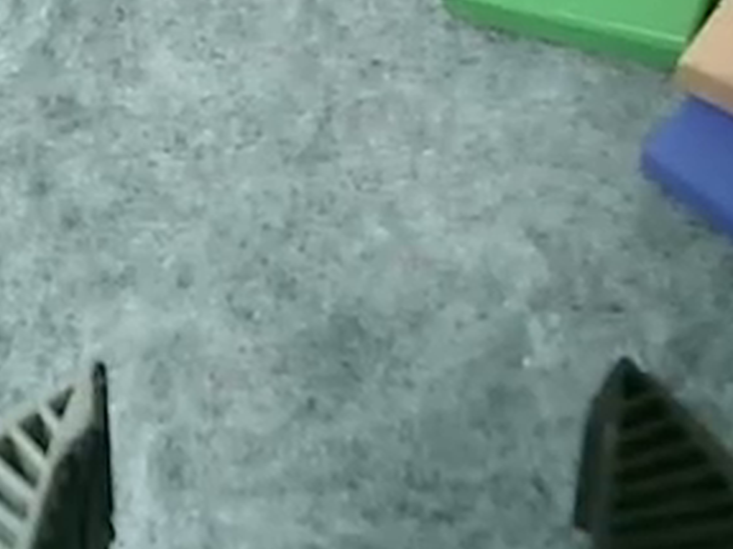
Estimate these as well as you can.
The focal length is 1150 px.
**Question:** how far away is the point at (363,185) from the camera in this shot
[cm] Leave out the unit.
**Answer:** 16.8

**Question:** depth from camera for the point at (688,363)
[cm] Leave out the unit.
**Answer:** 15.3

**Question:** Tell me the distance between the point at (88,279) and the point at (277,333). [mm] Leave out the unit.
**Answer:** 32

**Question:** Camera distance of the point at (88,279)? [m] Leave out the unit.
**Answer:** 0.172

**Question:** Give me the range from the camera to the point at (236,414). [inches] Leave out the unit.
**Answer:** 6.4

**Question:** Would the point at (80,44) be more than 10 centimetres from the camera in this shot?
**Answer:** yes

